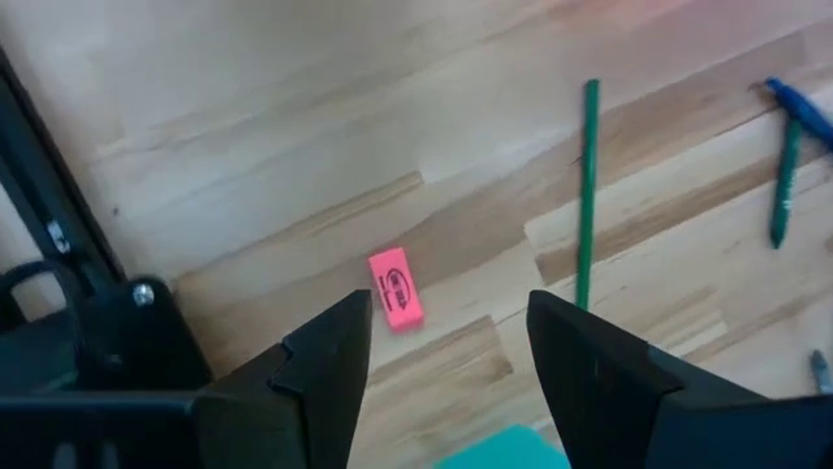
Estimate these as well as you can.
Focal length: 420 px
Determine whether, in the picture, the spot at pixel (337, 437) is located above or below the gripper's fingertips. below
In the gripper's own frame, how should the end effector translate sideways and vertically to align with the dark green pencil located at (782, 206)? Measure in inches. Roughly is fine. right: 9 inches; down: 1 inch
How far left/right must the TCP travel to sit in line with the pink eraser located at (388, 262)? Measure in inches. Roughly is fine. left: 1 inch
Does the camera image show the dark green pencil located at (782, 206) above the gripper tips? yes
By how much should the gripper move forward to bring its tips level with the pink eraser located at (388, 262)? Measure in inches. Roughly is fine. around 5 inches
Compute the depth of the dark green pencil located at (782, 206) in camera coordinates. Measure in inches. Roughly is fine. around 11 inches
